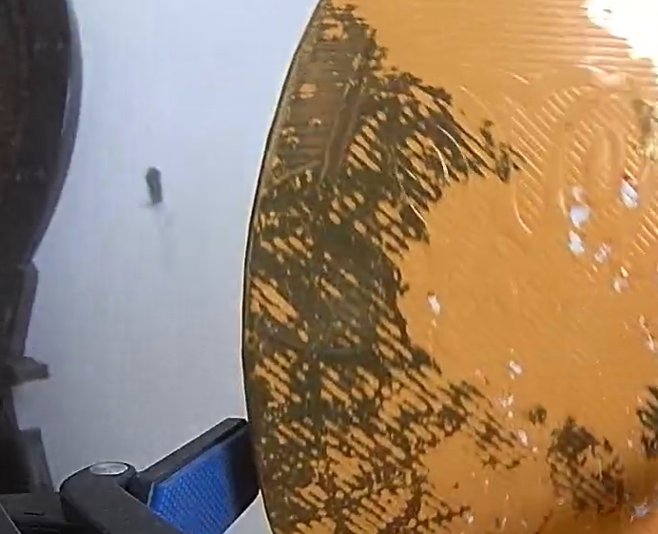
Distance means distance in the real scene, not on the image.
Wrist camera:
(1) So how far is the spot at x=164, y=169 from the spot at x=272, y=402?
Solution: 39.7 cm.
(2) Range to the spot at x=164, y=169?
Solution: 48.5 cm.
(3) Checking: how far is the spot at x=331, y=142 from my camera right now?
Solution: 10.8 cm.
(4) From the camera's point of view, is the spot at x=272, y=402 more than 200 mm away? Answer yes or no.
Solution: No.
